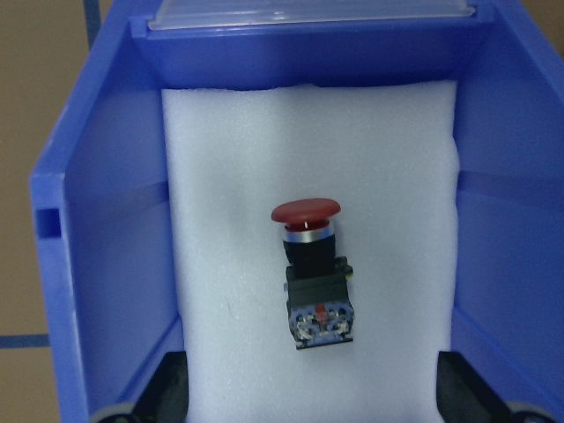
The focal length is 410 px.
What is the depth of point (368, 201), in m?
0.244
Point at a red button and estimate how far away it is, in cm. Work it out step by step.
Pixel: (302, 215)
Edge pixels: (271, 218), (339, 211)
Size in pixels = sqrt((339 - 271)**2 + (218 - 211)**2) = 68 px
Real size ~ 3.6 cm
Distance from the camera = focal length * real size / size in pixels = 410 * 3.6 / 68 = 21.7 cm
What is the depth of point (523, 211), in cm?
17.7
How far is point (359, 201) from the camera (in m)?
0.244
